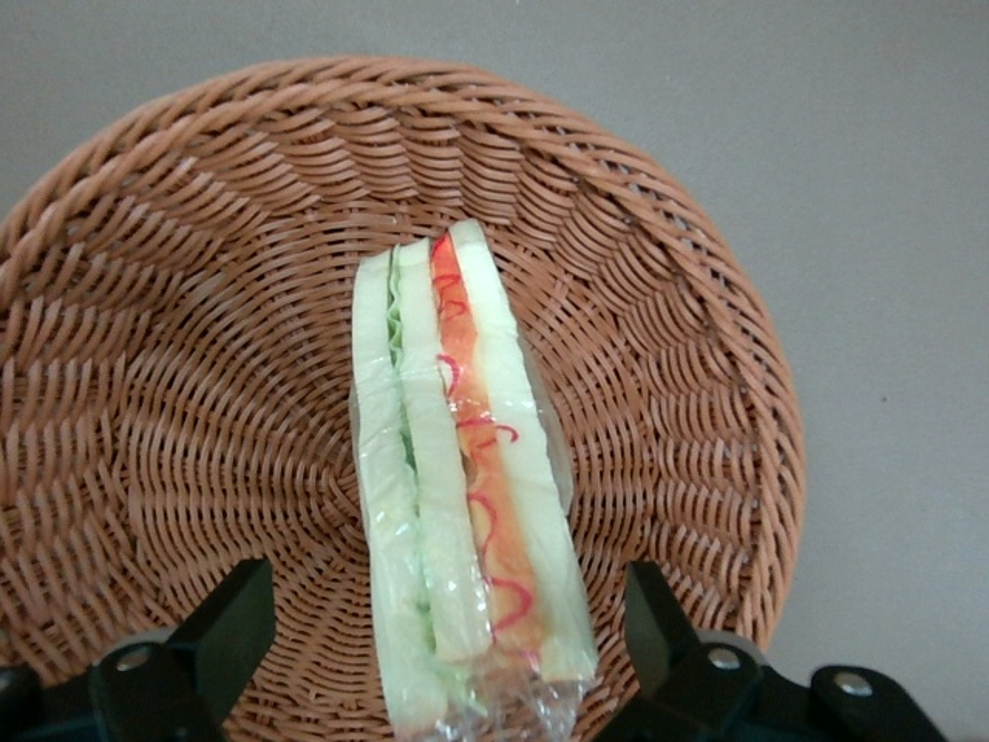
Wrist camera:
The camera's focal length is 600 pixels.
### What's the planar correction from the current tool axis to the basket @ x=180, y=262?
left: 10.5 cm, up: 8.5 cm

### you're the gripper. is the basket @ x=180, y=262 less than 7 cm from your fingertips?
no

